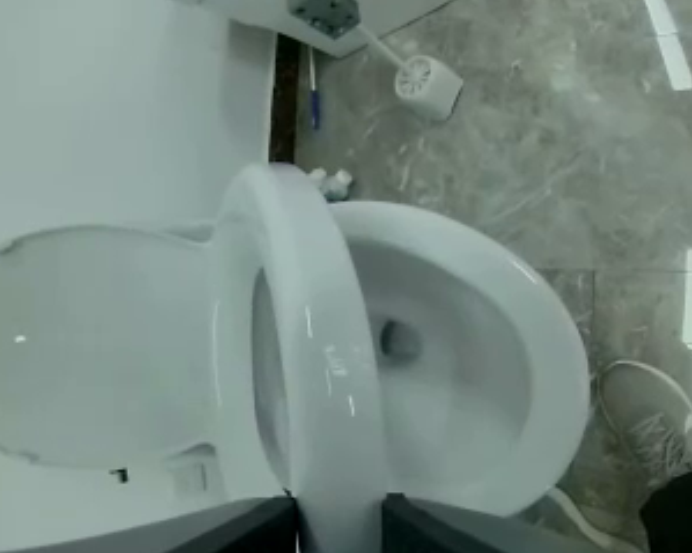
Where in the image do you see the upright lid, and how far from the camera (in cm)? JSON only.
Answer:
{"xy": [68, 343], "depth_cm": 38.4}

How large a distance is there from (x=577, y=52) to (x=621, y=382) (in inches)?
21.90

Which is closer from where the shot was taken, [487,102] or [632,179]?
[632,179]

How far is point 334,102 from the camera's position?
0.933 meters

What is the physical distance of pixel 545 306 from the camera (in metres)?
0.210

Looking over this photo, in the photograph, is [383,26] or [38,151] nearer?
[38,151]

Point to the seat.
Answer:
(297, 357)

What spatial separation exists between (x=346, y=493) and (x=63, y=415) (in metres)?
0.483

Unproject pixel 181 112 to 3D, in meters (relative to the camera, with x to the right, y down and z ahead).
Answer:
(-0.406, -0.423, 0.807)

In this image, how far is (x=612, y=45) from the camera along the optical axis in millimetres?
465

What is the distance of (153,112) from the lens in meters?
0.758

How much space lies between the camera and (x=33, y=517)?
0.489m

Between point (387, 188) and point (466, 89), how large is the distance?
0.268m

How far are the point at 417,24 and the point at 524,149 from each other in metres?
0.431

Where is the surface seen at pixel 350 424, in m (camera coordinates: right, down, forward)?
(0.002, 0.045, 0.100)

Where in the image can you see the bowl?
(484, 357)

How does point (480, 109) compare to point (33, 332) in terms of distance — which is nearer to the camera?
point (33, 332)

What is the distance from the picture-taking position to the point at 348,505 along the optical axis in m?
0.094

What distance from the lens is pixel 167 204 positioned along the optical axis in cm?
78.5

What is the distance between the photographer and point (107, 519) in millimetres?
599
